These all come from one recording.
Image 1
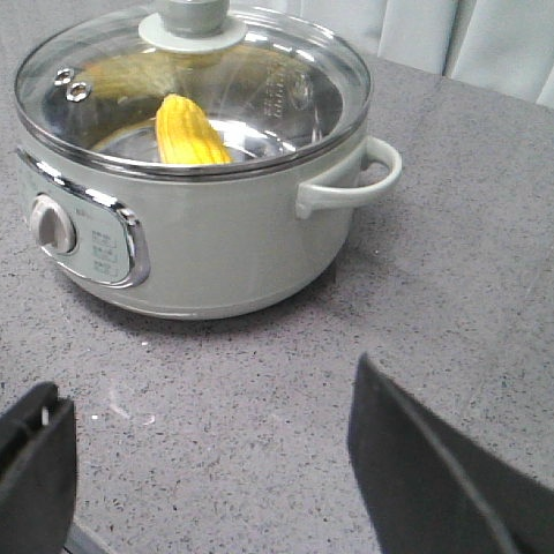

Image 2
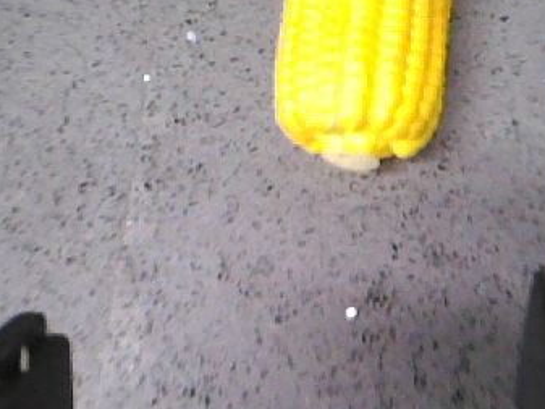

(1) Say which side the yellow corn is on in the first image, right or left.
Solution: Left.
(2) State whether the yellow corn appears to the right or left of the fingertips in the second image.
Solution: Right.
